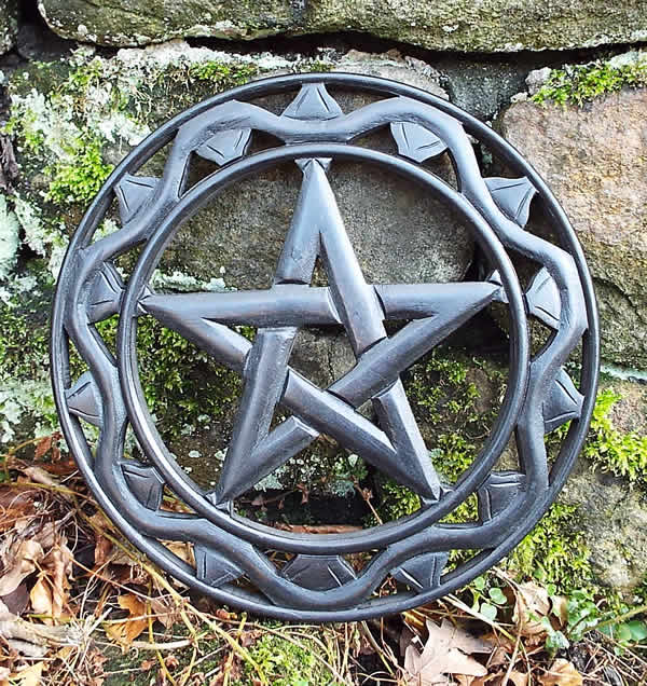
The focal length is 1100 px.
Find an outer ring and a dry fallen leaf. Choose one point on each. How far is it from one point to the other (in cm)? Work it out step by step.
Outer ring: pixel (517, 168), depth ≈ 60.1 cm
Dry fallen leaf: pixel (444, 656), depth ≈ 65.1 cm
Difference across the image ≈ 28.2 cm
Depth difference = 65.1 − 60.1 = 5.0 cm
Distance = √(difference across the image² + depth difference²) = √(28.2² + 5.0²) = 28.6 cm
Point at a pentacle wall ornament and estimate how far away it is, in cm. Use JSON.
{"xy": [367, 328], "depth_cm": 58.8}
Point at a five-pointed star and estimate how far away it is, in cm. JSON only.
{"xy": [322, 309], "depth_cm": 58.8}
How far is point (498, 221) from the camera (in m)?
0.59
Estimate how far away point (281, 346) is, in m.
0.59
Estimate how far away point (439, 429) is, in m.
0.68
